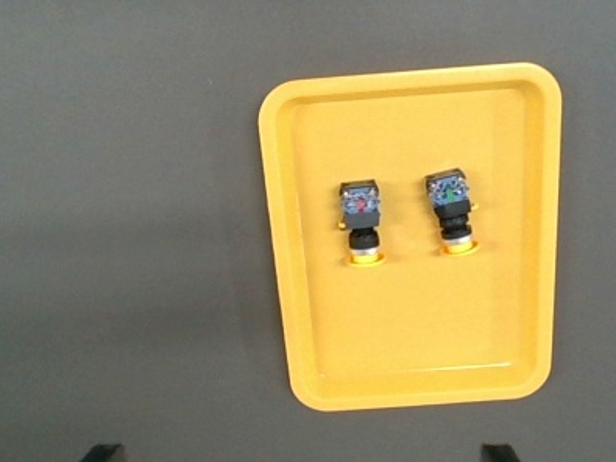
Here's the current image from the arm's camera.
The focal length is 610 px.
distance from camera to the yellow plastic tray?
24.7 inches
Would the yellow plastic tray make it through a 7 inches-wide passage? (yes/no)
no
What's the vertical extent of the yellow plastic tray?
1.2 inches
